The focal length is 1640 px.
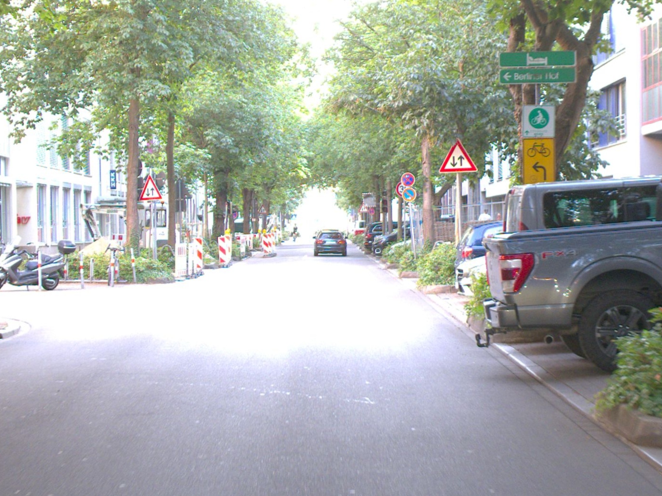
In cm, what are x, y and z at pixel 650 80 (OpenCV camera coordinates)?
(901, -469, 4617)

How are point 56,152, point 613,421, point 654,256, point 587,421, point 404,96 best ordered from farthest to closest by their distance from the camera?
point 56,152, point 404,96, point 654,256, point 587,421, point 613,421

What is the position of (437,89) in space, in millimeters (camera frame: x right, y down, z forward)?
(2206, -3246, 33852)

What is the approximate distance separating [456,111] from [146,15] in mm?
10523

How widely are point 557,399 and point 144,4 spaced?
28932mm

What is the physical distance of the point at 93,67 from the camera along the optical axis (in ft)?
147

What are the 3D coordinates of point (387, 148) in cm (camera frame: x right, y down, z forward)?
(237, -415, 6856)

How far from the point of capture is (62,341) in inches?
853

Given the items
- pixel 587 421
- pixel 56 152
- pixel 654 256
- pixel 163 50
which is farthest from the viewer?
pixel 56 152

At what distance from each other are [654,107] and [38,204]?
27693 mm

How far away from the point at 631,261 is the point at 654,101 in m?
30.7

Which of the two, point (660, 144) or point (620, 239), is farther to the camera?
point (660, 144)

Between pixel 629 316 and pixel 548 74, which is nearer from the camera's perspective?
pixel 629 316

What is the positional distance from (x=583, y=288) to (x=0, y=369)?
637 cm

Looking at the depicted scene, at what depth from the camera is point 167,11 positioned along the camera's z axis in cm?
4354

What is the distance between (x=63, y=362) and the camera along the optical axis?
18.5 metres

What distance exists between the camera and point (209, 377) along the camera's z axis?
16.3 m

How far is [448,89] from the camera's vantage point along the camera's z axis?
3393 centimetres

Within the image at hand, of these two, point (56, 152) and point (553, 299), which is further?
point (56, 152)

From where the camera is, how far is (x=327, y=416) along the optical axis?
13.1 metres

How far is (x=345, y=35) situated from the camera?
47.9 m

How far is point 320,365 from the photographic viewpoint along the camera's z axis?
17479 millimetres

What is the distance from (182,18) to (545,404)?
97.4ft
